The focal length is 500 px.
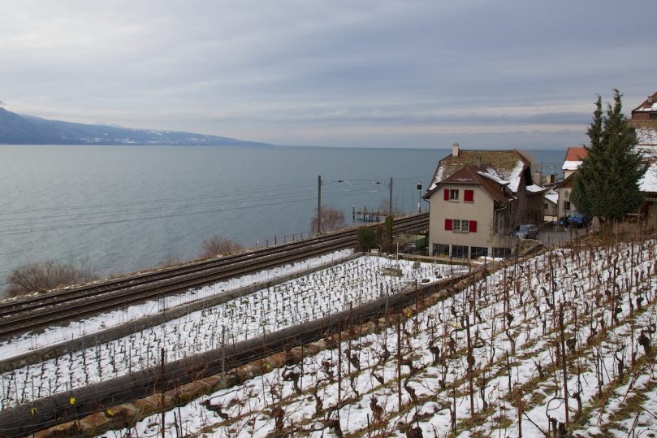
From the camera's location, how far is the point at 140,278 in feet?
84.9

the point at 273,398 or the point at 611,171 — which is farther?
the point at 611,171

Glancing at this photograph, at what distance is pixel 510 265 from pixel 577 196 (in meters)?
15.6

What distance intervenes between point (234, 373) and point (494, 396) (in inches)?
191

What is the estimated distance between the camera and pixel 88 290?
2376 centimetres

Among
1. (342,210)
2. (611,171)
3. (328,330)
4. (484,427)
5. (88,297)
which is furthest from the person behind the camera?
(342,210)

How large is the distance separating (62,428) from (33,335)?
11920mm

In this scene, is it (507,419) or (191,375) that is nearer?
(507,419)

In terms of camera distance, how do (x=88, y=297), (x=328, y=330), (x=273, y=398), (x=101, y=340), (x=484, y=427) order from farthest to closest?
(x=88, y=297), (x=101, y=340), (x=328, y=330), (x=273, y=398), (x=484, y=427)

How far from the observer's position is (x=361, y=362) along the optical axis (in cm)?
1025

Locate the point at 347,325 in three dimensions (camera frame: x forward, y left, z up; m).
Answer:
(13.48, -0.49, -2.83)

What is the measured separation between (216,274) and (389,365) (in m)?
17.4

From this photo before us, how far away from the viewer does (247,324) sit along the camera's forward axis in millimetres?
17016

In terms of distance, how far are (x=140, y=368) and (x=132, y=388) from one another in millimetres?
2313

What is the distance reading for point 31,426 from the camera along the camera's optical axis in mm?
8681

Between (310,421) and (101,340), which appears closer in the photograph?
(310,421)

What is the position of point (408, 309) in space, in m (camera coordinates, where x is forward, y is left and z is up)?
(14.57, -2.31, -2.59)

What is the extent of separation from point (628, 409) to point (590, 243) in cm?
1383

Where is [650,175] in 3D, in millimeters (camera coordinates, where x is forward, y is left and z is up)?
(33653, -21455, 2877)

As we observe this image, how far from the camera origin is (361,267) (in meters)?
26.8

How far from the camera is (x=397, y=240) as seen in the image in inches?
1289

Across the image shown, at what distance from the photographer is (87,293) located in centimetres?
2294

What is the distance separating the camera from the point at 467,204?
1240 inches
